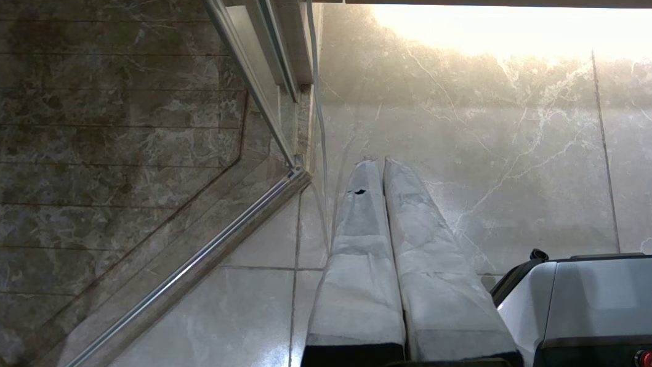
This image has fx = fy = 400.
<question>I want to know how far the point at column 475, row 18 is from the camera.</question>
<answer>84.0 centimeters or so.</answer>
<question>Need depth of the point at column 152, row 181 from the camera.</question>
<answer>The camera is 76.1 centimeters from the point at column 152, row 181.</answer>
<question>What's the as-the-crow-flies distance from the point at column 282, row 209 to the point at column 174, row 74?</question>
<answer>The distance is about 36.4 centimeters.</answer>
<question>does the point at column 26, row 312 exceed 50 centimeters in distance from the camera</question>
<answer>Yes</answer>
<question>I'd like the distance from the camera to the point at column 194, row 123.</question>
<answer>79.6 centimeters from the camera.</answer>
